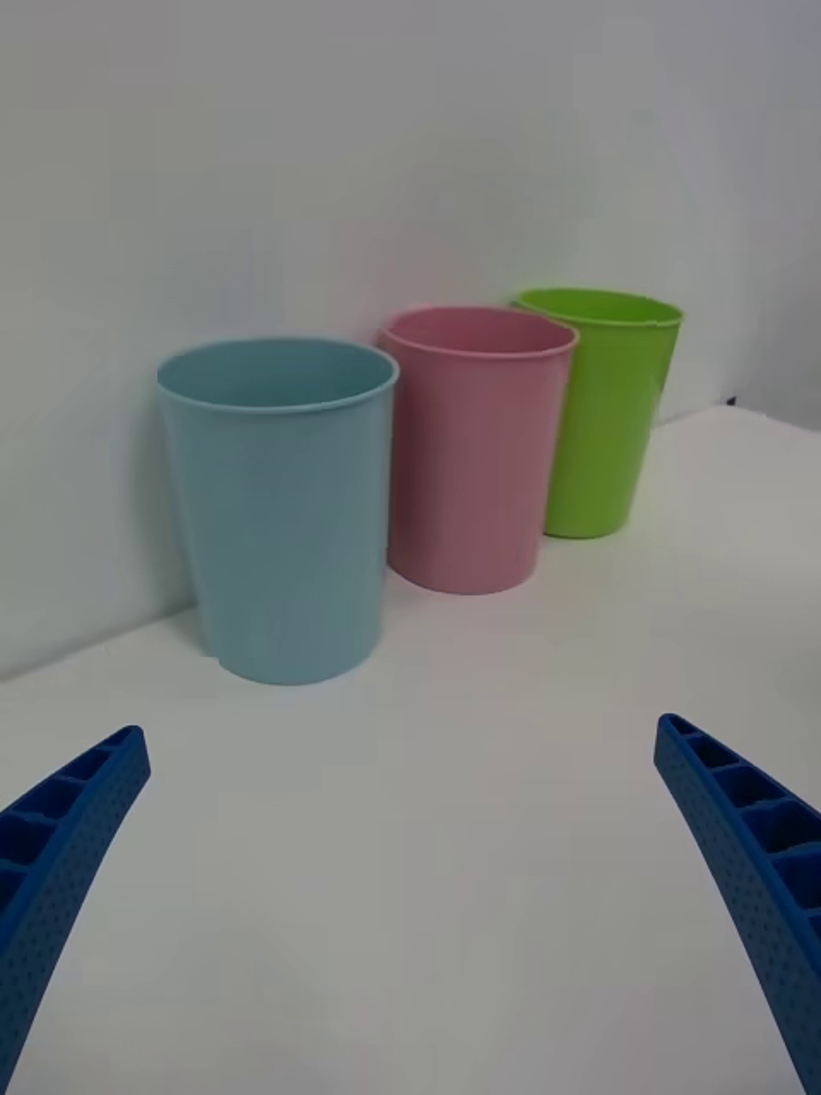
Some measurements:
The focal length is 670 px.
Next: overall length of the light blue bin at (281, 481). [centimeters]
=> 26.4 centimeters
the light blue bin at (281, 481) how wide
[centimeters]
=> 14.3 centimeters
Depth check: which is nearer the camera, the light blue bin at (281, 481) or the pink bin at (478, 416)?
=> The light blue bin
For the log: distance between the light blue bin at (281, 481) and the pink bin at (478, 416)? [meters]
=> 0.180 meters
